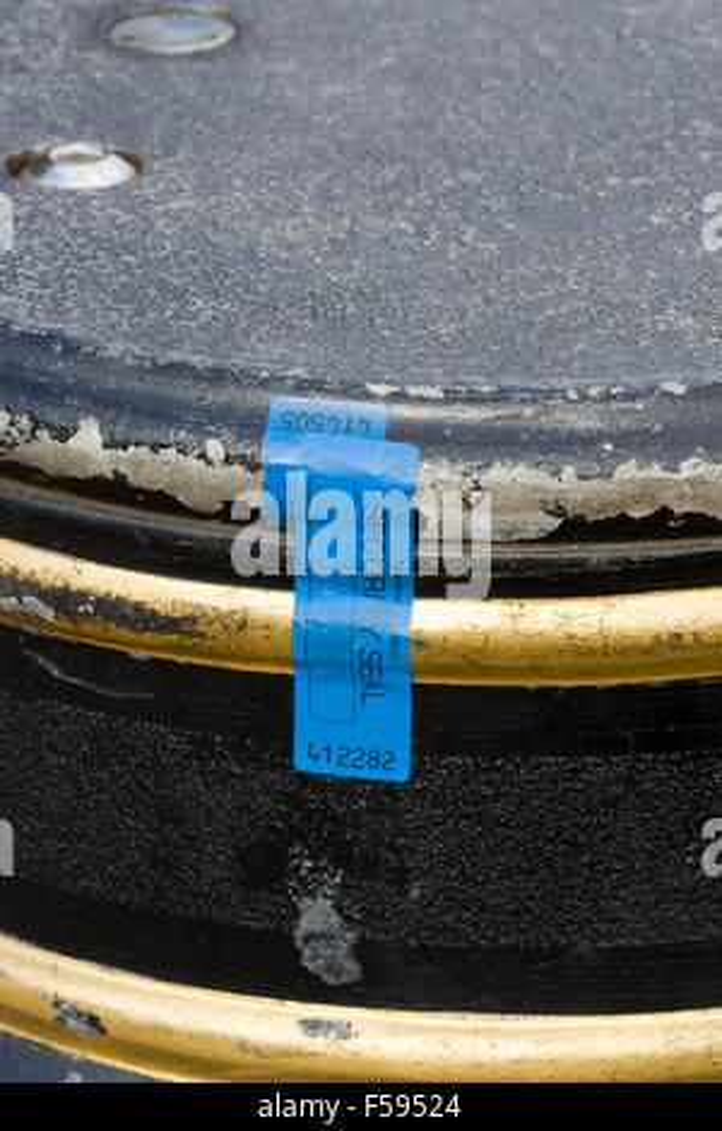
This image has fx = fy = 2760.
Prompt: How wide do my fingers need to spread to hold the blue plastic security seal at x=347, y=585?
Response: about 2.2 centimeters

Prompt: How much distance separates the camera from the blue plastic security seal at x=347, y=585?
Response: about 55.1 centimeters

